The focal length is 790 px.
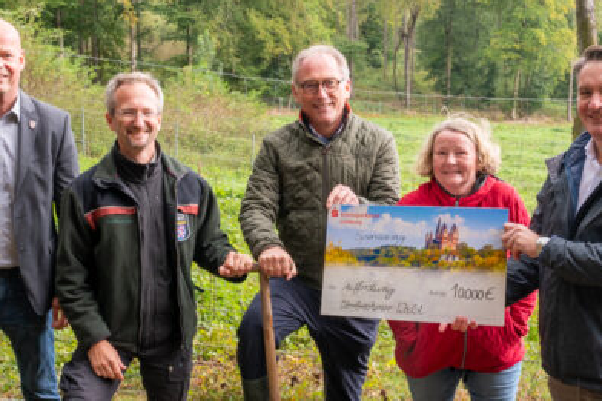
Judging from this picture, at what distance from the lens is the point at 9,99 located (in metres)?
3.28

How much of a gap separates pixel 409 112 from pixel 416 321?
1156 inches

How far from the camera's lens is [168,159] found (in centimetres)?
308

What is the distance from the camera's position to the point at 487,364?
3092 millimetres

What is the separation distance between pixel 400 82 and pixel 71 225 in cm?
4469

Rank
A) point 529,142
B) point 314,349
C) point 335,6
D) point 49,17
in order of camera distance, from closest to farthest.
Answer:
point 314,349
point 529,142
point 49,17
point 335,6

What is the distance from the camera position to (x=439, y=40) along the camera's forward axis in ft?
152

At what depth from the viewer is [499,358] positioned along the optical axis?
121 inches

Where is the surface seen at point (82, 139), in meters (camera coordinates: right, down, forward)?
(-3.59, -1.00, 13.02)

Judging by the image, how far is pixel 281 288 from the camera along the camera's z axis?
11.1 feet

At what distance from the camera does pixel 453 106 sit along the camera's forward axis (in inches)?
1655

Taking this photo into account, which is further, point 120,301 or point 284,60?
point 284,60

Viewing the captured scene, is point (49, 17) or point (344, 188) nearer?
point (344, 188)

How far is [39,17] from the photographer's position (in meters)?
30.6

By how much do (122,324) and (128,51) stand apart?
106ft

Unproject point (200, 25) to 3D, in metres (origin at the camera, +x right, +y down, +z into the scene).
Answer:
(-4.32, -7.47, 34.39)

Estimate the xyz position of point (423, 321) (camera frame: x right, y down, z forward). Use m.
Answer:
(0.48, 0.48, 3.08)

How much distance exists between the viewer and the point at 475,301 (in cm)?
296

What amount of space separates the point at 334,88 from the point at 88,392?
1.54 metres

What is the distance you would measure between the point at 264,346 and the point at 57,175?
115cm

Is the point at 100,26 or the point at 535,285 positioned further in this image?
the point at 100,26

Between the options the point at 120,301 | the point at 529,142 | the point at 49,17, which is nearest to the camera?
the point at 120,301

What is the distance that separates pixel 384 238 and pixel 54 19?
32497mm
